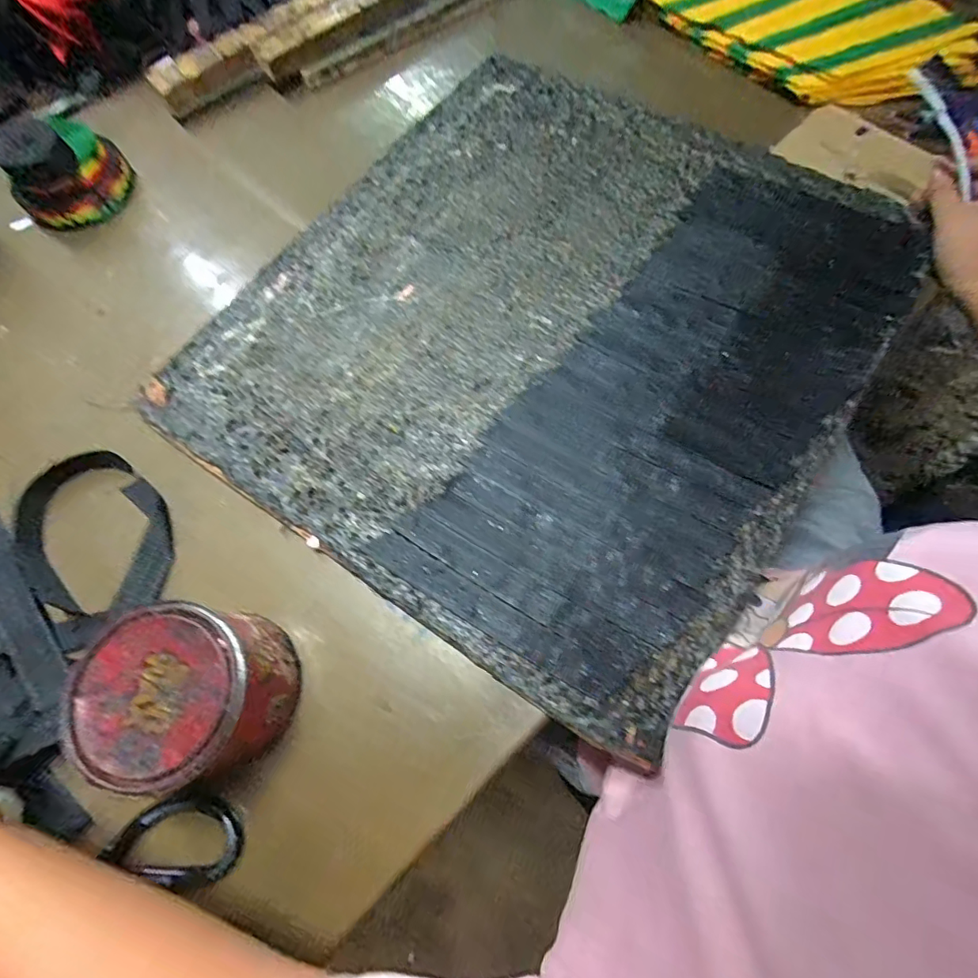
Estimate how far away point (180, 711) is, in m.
0.278
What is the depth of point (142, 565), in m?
0.386
